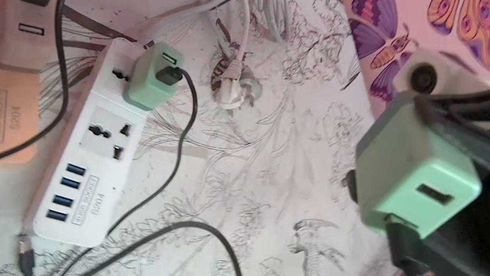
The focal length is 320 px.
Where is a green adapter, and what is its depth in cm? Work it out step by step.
Position in the image: (155, 76)
Endpoints: (142, 109), (168, 45)
Span in the image = √((168 - 142)² + (109 - 45)²) = 69 px
Real span ≈ 5.4 cm
Depth = focal length × real span / span in the image = 320 × 5.4 / 69 = 25.0 cm
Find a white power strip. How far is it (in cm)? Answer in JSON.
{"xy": [70, 213], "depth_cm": 22.8}
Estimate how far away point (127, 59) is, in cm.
27.8
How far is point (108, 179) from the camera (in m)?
0.249
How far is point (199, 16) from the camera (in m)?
0.385
